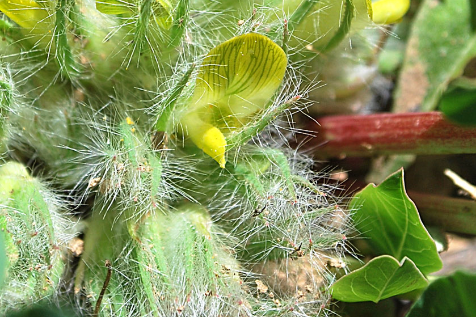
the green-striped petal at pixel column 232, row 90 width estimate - 1.4 cm.
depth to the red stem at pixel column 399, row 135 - 23.9 cm.
